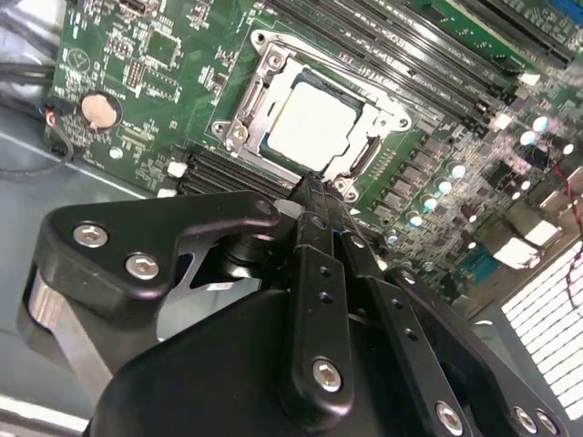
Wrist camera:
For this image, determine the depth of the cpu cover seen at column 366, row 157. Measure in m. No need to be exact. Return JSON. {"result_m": 0.22}
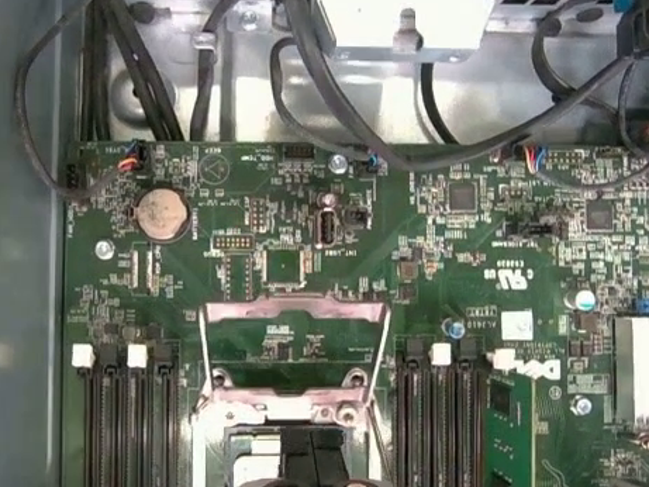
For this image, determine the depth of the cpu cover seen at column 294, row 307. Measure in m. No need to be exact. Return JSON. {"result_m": 0.22}
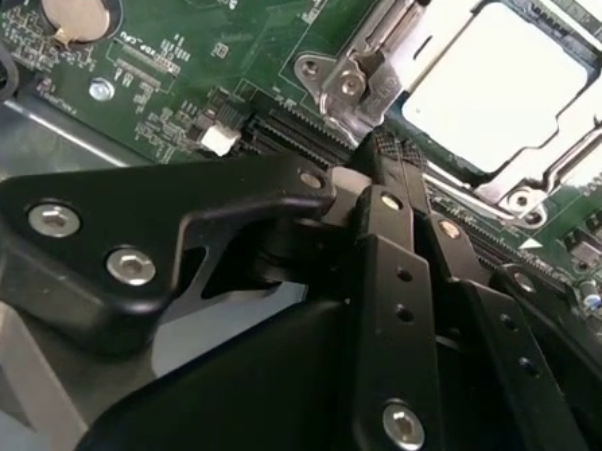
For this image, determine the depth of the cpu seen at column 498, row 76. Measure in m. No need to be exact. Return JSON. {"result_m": 0.15}
